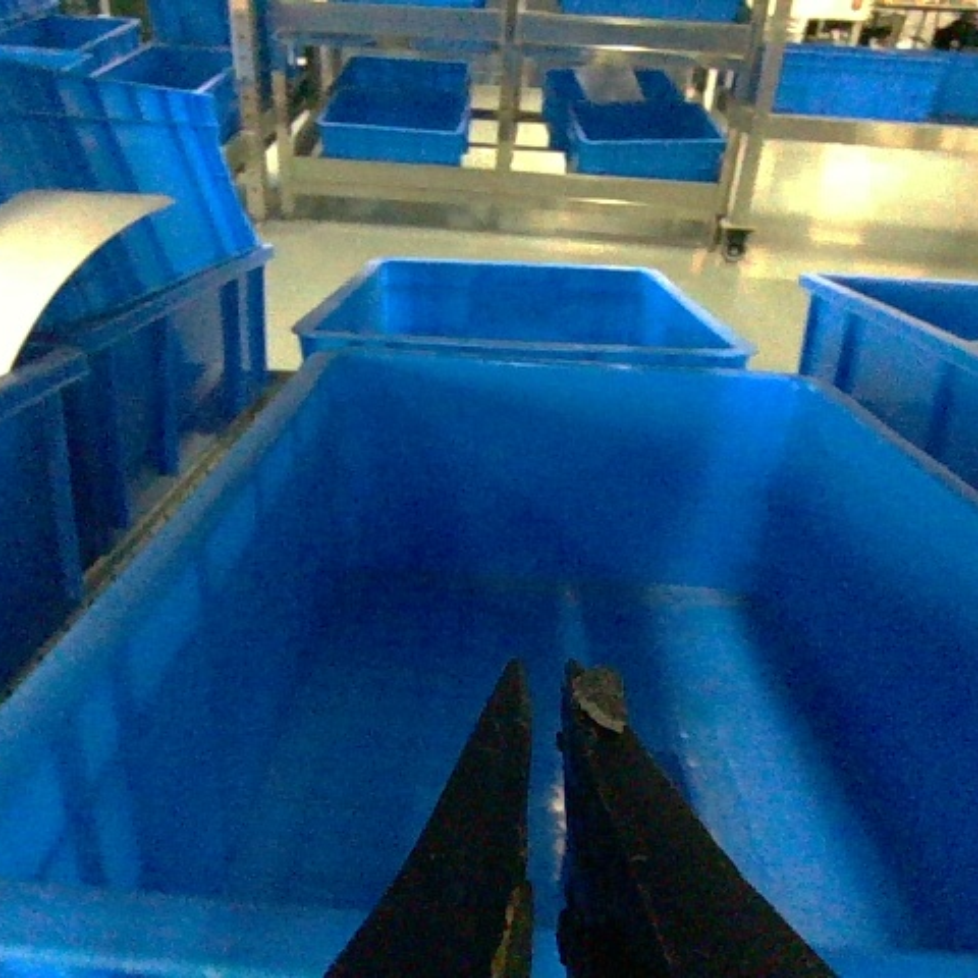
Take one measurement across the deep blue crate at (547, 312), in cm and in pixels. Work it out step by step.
Real span ≈ 31.7 cm
Edges: (319, 306), (710, 317)
Span in the image = √((710 - 319)² + (317 - 306)²) = 391 px
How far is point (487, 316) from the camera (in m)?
0.94
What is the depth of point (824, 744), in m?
0.43
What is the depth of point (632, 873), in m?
0.07
